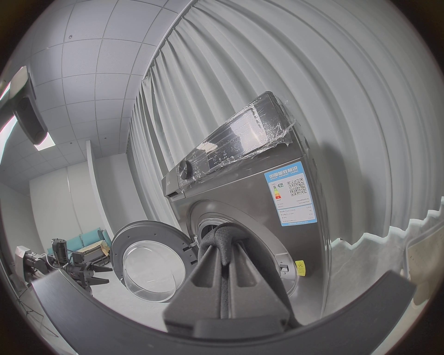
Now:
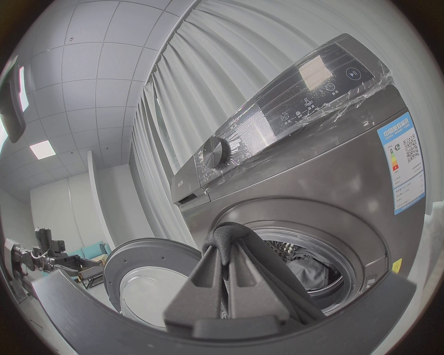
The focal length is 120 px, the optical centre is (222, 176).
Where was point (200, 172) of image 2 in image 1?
[178, 179]
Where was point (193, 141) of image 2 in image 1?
[185, 142]
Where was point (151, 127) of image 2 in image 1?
[148, 122]
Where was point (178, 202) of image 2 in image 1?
[167, 196]
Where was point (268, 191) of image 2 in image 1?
[211, 196]
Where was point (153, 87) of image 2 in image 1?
[151, 83]
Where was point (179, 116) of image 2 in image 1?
[174, 115]
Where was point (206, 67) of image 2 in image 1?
[199, 72]
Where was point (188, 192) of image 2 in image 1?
[173, 190]
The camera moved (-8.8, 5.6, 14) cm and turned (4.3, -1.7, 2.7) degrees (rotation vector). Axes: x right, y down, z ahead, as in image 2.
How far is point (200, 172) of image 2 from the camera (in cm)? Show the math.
In image 1: (178, 179)
Lens distortion: small
Without the rotation = (178, 179) rotated by (-4.3, 1.7, -2.7) degrees = (182, 190)
Disparity in x = 182 − 200 = -18 px
Pixels from centre = 182 − 222 = -40 px
Depth = (focal length × move right − pixels from centre × move ahead) ÷ disparity = (120 × (-8.8) − (-40) × 14) ÷ (-18) = (-1056 − (-560)) ÷ (-18) = -496 ÷ (-18) = 27.6 cm
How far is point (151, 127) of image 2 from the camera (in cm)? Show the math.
In image 1: (148, 122)
Lens distortion: too large to triangulate
Depth ≈ 147.1 cm
